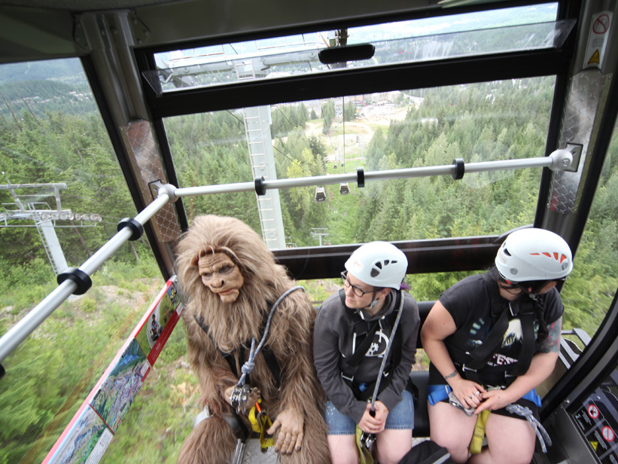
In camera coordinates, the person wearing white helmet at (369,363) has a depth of 162.0 centimetres.
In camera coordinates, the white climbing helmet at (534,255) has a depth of 136.0 centimetres.
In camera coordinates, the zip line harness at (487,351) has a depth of 155.4 centimetres.
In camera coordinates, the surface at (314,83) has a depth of 162.6 centimetres.
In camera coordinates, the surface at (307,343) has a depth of 157.5 centimetres.
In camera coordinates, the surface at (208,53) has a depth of 160.4 centimetres.
